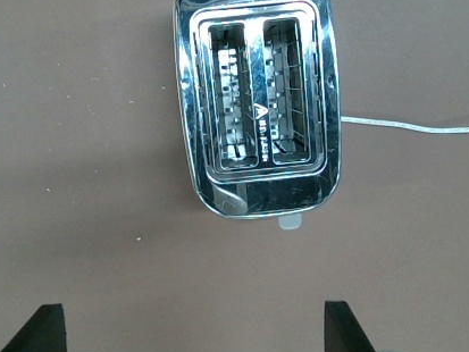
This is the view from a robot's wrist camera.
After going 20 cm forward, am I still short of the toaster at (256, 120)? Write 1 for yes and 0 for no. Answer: 1
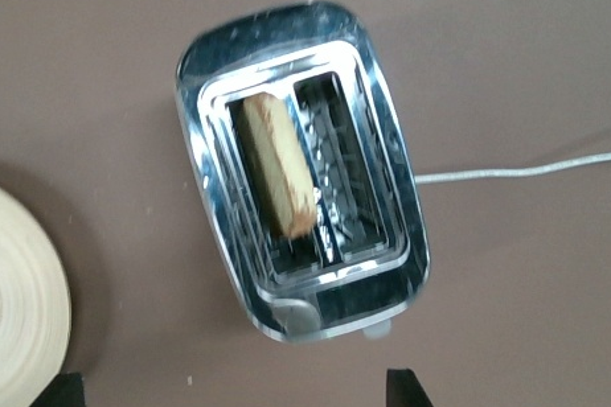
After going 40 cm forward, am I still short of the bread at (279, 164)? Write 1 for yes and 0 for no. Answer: 0
